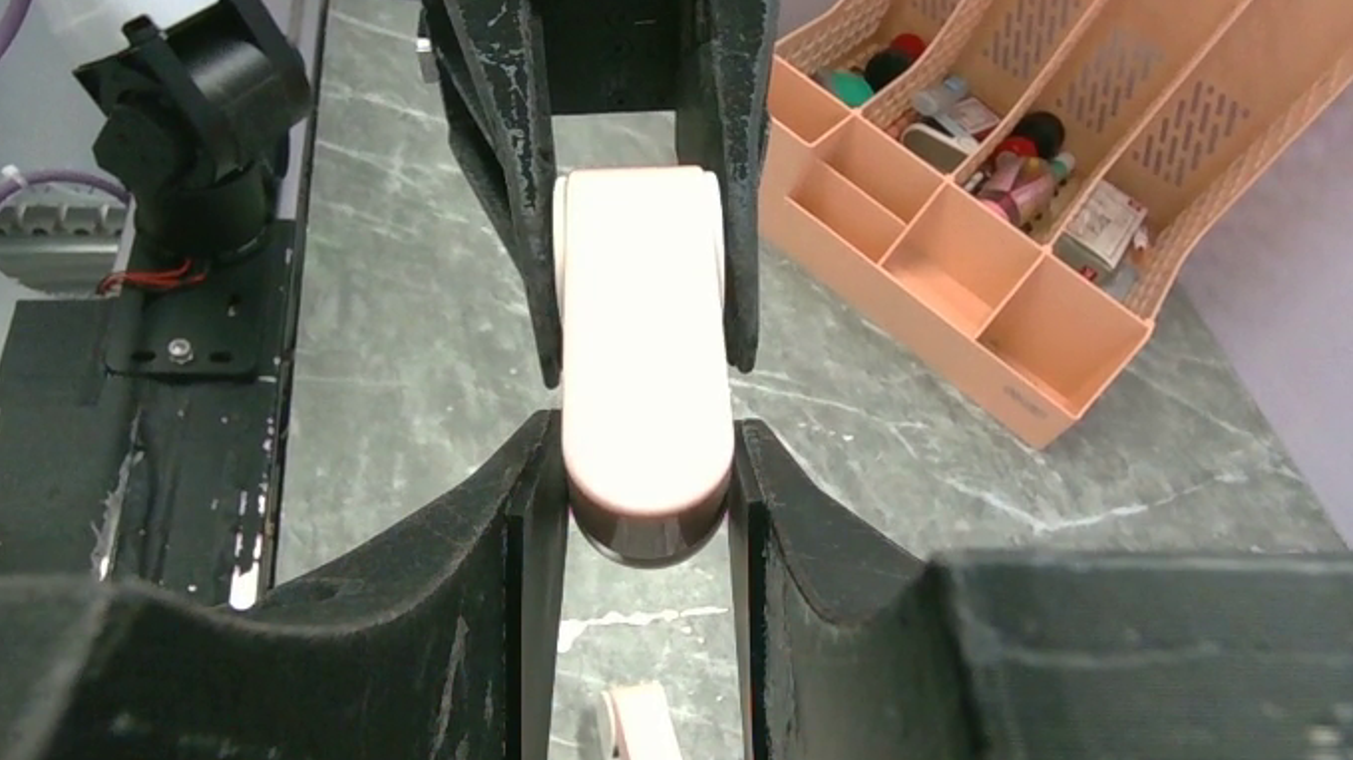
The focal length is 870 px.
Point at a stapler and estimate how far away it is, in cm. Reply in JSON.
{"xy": [641, 355], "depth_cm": 11.7}
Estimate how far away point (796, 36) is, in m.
0.652
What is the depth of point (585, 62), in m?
0.196
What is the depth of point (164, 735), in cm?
3.8
